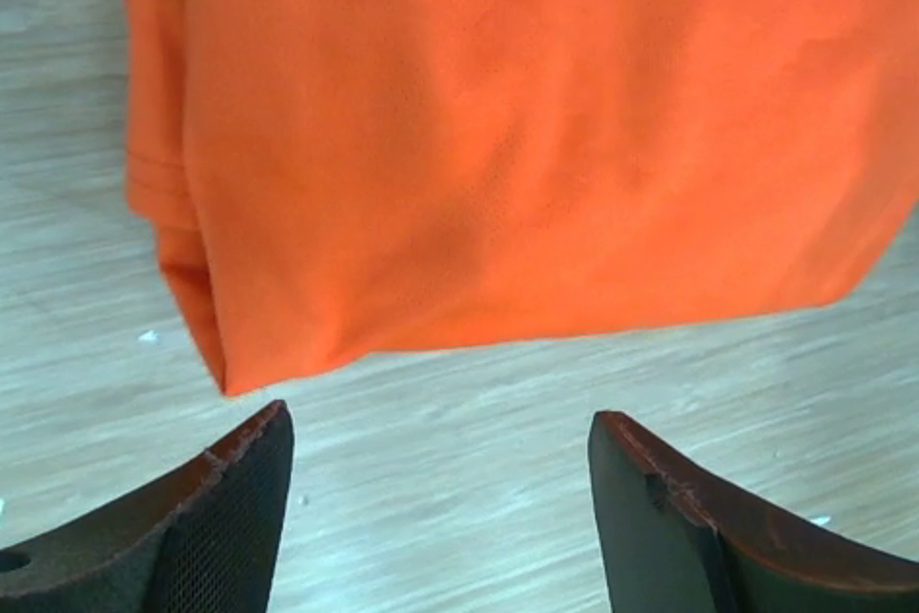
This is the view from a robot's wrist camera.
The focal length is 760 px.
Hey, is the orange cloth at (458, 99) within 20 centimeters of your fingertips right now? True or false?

true

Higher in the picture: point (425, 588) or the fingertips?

the fingertips

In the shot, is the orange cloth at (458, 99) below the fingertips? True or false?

false

